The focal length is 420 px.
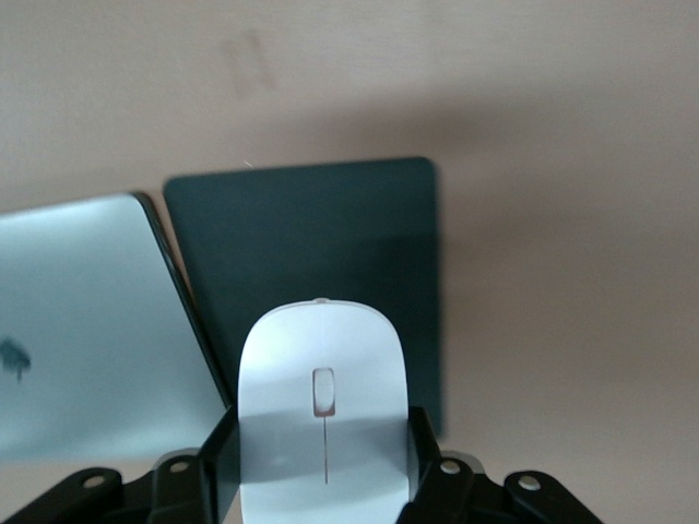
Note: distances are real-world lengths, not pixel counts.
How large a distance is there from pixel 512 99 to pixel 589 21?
4.4cm

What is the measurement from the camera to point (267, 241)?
258mm

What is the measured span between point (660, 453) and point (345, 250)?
10.14 inches

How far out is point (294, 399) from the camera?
141 millimetres

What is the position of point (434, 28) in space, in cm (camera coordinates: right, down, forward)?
(3.8, -11.3, 19.9)

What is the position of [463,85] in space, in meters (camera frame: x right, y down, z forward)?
(0.055, -0.089, 0.208)

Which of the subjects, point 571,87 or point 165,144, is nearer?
point 571,87

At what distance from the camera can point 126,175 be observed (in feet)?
0.826

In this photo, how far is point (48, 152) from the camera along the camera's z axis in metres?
0.252

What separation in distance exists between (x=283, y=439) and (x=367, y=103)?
164 mm

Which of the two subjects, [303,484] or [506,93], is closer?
[303,484]

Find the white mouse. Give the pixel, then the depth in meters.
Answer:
(319, 370), 0.142 meters

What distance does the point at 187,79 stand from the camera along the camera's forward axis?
224mm

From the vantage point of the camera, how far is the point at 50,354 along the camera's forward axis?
309mm

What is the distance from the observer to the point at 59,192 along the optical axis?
263 millimetres

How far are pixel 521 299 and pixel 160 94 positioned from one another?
23.7 centimetres

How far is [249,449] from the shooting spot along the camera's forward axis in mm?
141

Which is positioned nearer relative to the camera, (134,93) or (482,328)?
(134,93)
